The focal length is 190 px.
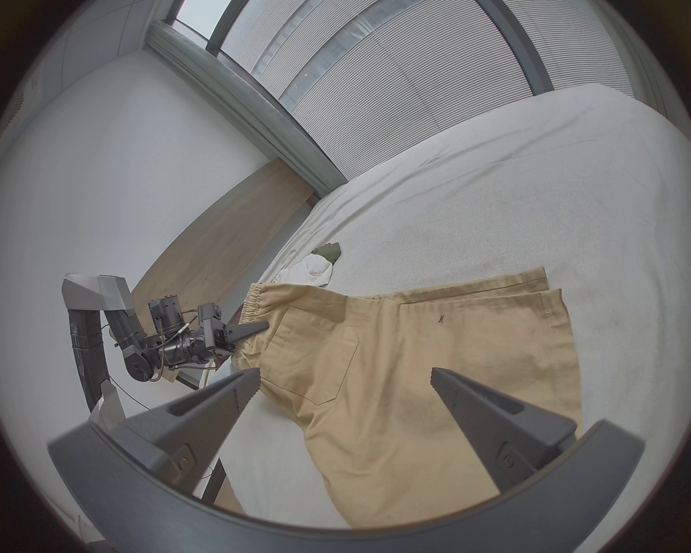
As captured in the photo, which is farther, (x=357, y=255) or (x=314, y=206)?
(x=314, y=206)

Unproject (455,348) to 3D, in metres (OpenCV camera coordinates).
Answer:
(0.118, 0.076, 0.174)

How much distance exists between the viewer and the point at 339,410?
0.677ft

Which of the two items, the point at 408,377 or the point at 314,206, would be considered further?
the point at 314,206

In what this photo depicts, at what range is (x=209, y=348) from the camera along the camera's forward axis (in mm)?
234

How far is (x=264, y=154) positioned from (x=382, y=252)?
1.363 m

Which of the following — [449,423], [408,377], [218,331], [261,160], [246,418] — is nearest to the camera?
[449,423]

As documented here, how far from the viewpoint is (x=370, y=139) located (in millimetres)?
1002

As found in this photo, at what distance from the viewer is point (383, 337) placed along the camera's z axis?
0.236 meters

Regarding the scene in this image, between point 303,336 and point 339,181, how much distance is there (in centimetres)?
121.8

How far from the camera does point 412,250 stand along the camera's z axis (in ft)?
1.061

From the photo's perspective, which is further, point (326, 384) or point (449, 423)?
point (326, 384)

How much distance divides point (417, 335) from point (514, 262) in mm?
150

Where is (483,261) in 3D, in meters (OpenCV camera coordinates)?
(0.181, -0.020, 0.211)

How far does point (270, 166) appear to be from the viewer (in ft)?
3.759

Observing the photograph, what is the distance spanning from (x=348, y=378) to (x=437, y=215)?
1.084 feet

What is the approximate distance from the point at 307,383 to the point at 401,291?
0.649ft

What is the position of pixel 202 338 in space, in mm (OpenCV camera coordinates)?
(-243, 105, 261)

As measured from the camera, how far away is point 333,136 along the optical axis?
1.068 metres

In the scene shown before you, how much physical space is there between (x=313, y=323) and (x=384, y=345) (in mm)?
129

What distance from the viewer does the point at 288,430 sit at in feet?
0.771

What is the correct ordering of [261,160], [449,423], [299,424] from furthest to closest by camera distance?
[261,160] > [299,424] > [449,423]

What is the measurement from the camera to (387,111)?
83.4 centimetres
